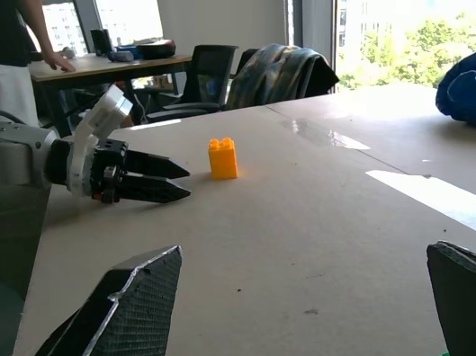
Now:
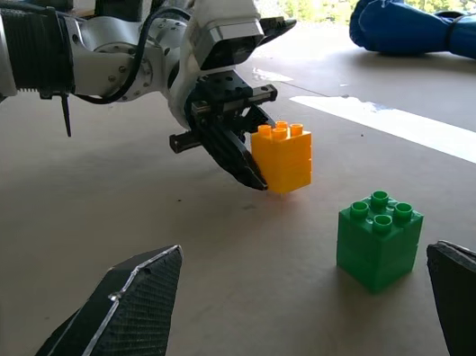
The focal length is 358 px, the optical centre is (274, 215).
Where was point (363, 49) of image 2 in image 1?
[449, 118]
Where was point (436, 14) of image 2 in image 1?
out of view
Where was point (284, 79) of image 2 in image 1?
[361, 147]
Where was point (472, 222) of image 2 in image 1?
out of view
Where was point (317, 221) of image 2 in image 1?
[385, 347]
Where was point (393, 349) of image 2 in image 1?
out of view
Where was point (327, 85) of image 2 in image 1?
[408, 160]
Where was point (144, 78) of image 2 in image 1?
moved
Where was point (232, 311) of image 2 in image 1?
out of view
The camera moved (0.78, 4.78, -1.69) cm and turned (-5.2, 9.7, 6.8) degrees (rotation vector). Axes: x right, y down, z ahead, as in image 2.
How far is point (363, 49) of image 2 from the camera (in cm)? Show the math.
Match in image 1: (449, 118)
Lens distortion: small
Without the rotation = (449, 118) rotated by (5.2, -9.7, -6.8) degrees = (369, 73)
Parallax in y = 73 − 49 = 24 px
Pixels from centre = 73 − 215 = -142 px
Depth = (focal length × move down − pixels from centre × move ahead) ÷ parallax = (358 × 4.78 − (-142) × (-1.69)) ÷ 24 = (1711.24 − 239.98) ÷ 24 = 1471.26 ÷ 24 = 61.3 cm
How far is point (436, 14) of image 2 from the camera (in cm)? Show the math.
Match in image 1: out of view, so can't triangulate
Depth by eye ≈ 55.4 cm
